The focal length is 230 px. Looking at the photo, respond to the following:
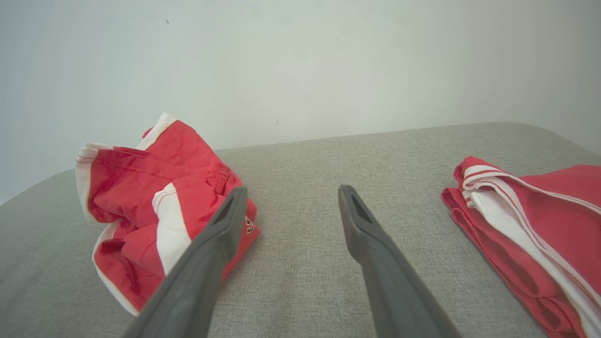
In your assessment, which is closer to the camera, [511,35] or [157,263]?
[157,263]

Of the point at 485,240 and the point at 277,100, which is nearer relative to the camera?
the point at 485,240

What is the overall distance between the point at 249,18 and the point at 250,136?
0.251 metres

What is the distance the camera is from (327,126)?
55.8 centimetres

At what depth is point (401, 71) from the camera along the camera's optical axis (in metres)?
0.481

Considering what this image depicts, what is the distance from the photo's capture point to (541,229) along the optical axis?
16.7 cm

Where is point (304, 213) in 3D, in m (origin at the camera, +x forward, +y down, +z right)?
(0.242, 0.027, 0.003)

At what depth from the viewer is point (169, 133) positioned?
284 millimetres

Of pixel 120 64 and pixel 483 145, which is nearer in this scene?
pixel 483 145

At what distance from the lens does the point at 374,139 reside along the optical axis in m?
0.382

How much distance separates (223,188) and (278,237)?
68 millimetres

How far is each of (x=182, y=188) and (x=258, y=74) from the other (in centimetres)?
40.6

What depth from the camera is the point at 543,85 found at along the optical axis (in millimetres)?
463

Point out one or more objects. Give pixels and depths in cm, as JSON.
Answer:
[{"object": "jersey", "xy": [530, 229], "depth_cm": 16.4}, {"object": "garment", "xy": [159, 206], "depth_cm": 18.6}]

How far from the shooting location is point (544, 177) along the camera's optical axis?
195 millimetres

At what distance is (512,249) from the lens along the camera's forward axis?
155mm

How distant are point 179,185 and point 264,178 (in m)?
0.129

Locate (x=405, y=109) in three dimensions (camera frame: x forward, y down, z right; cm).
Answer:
(52.0, -17.8, 23.4)
